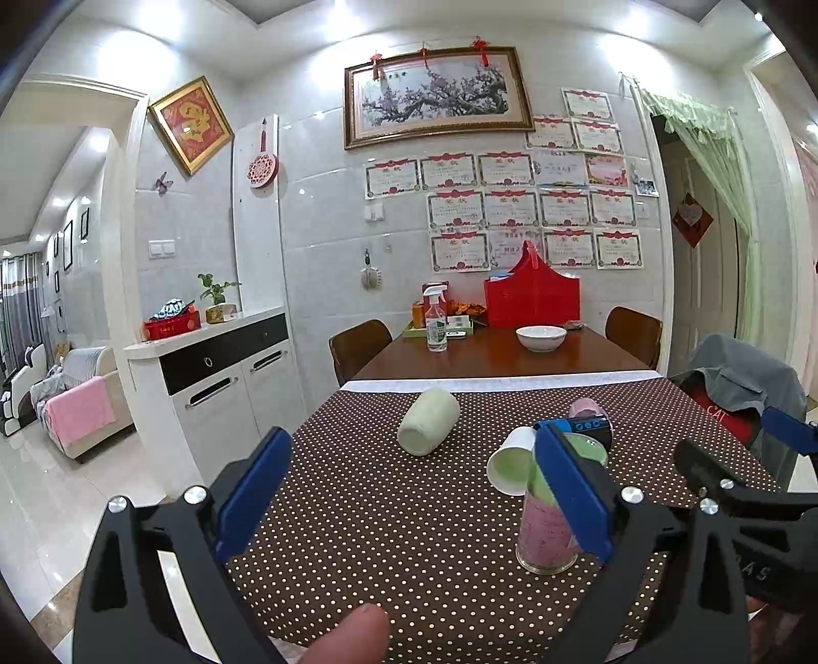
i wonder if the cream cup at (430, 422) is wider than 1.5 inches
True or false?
True.

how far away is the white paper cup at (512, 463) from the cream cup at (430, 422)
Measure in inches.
5.6 inches.

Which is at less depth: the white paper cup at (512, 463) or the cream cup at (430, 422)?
The white paper cup.

